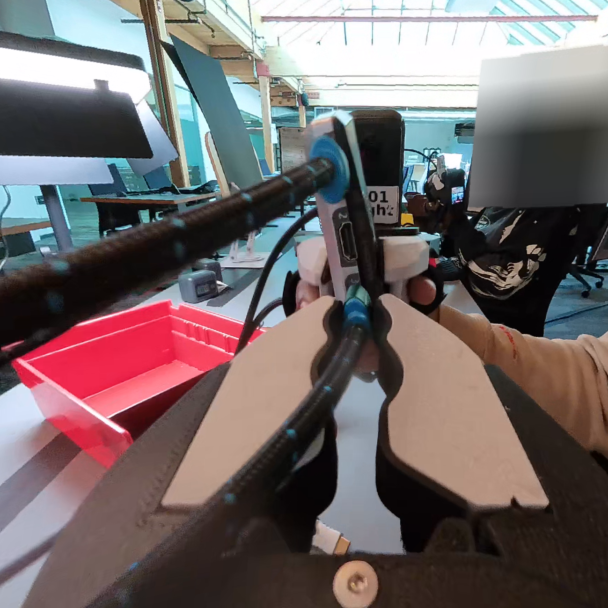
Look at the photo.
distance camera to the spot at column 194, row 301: 89.6 cm.
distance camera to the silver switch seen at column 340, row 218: 12.5 cm.
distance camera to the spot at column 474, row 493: 5.9 cm.
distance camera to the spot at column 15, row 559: 33.9 cm.
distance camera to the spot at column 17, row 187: 543.1 cm.
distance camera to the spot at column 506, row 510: 5.6 cm.
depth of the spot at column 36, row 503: 39.6 cm.
